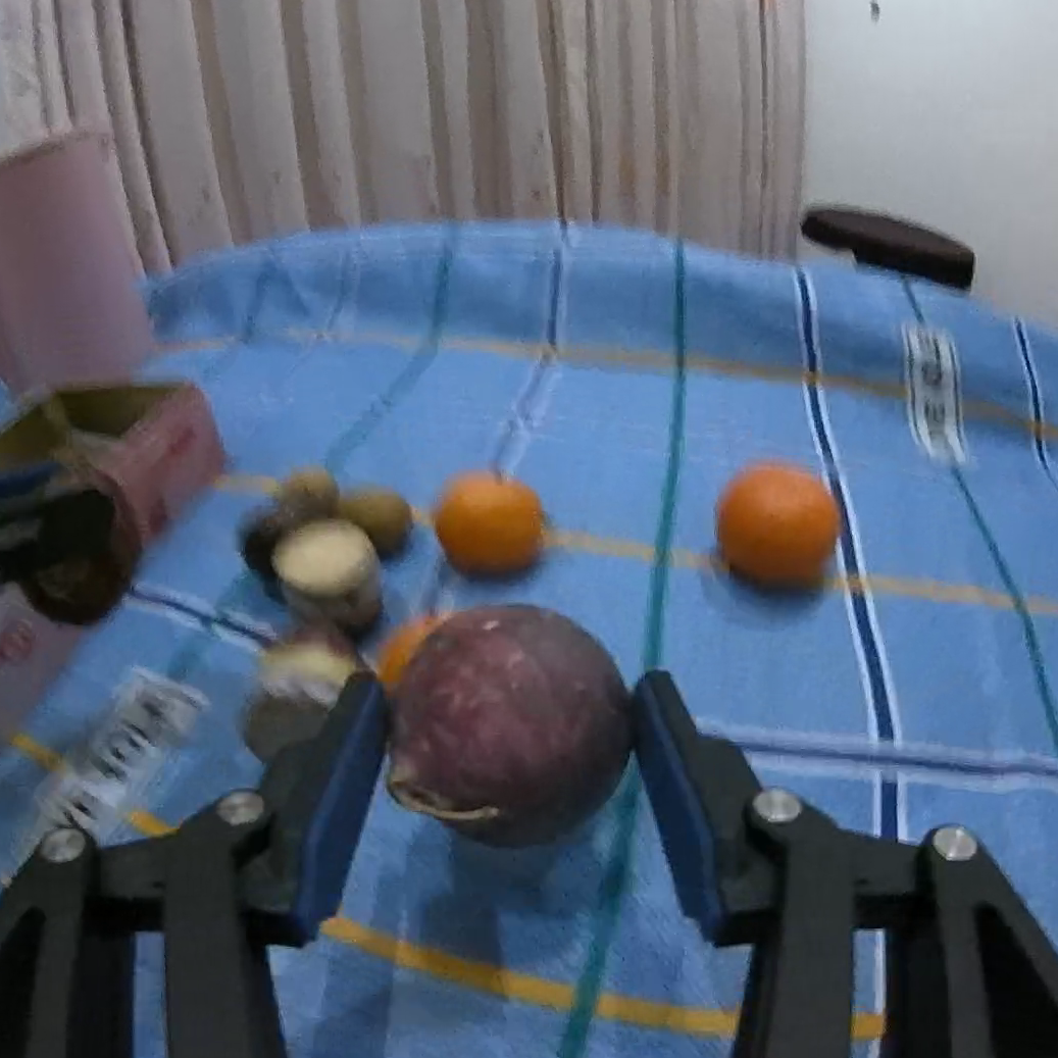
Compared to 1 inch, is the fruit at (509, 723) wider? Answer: yes
